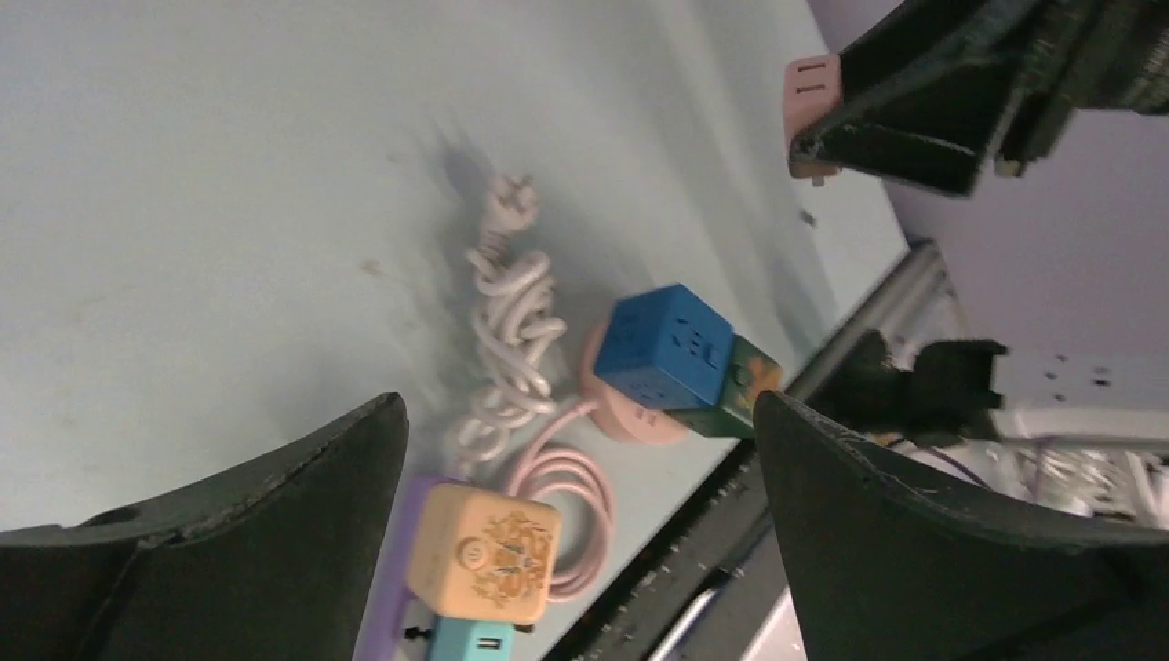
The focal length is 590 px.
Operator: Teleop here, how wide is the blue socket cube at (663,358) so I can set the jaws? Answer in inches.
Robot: 3.1 inches
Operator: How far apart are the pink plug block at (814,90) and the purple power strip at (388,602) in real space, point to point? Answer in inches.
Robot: 13.2 inches
